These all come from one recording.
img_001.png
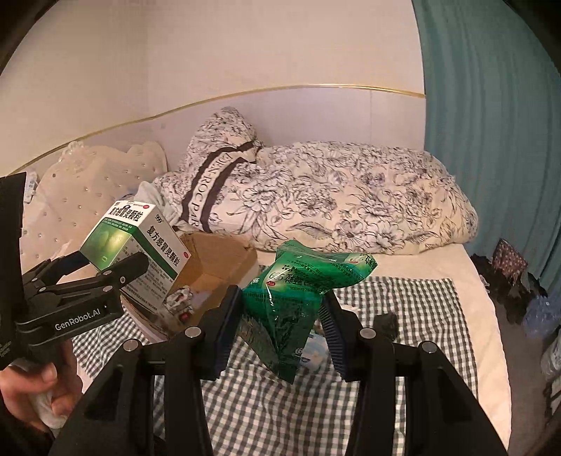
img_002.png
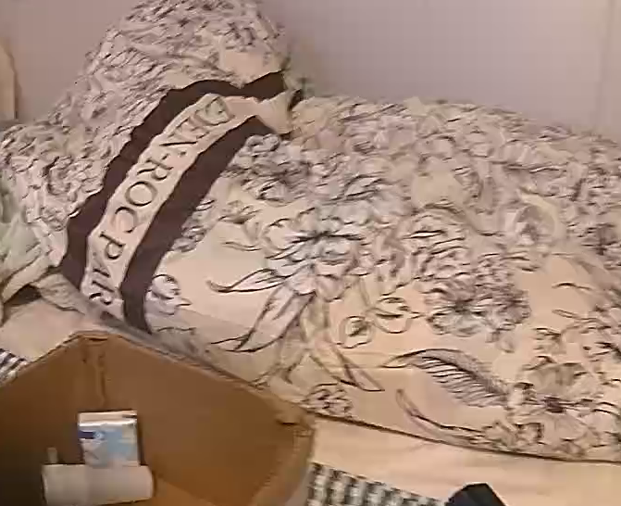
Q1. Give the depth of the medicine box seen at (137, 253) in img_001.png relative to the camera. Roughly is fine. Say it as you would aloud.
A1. fifteen centimetres

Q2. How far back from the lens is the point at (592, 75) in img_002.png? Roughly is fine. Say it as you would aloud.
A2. one hundred seven centimetres

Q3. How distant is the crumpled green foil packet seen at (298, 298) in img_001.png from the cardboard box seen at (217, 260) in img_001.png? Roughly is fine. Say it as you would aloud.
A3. forty-nine centimetres

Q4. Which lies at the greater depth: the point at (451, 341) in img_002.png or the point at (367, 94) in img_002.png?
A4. the point at (367, 94) in img_002.png

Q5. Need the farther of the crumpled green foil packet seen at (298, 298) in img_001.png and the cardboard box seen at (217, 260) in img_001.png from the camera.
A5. the cardboard box

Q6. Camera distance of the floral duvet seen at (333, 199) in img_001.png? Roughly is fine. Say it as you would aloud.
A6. sixty-six centimetres

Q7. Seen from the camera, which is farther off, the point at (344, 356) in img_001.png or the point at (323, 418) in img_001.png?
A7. the point at (323, 418) in img_001.png

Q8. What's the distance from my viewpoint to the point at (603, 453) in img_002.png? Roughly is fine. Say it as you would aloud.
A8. fifty-four centimetres

